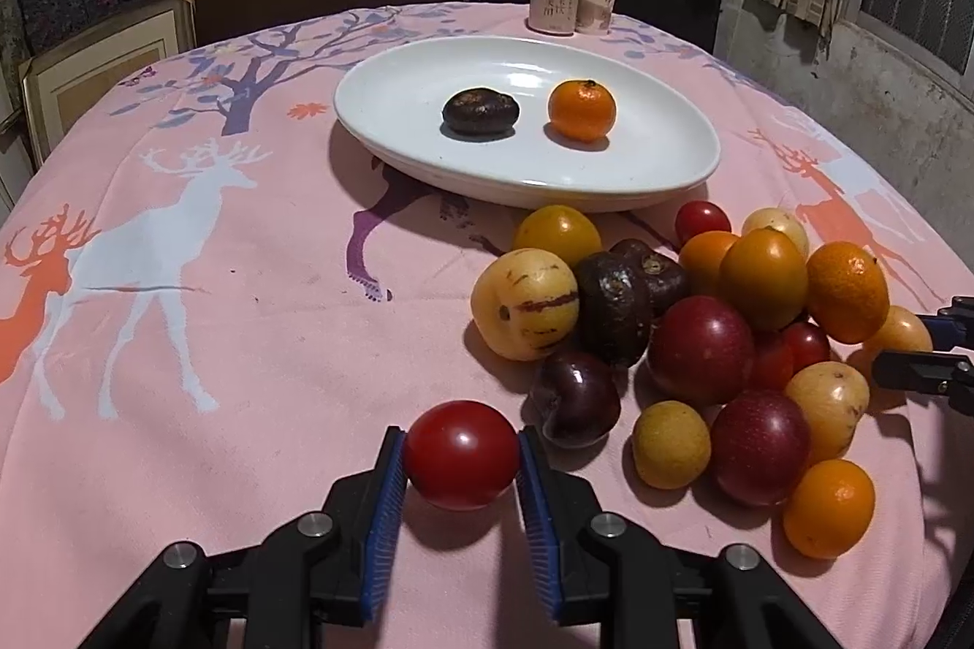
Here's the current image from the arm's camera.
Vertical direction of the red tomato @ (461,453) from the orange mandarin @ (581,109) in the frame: down
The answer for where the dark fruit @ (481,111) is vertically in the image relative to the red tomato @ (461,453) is up.
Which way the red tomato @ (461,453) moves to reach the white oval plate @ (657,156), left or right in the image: right.
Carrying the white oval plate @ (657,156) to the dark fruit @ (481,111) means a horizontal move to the left in the frame.
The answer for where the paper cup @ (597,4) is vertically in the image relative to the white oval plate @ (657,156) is up.
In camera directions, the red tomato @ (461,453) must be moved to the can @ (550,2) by 11.8 cm to the right, 45.8 cm up and 36.0 cm forward.
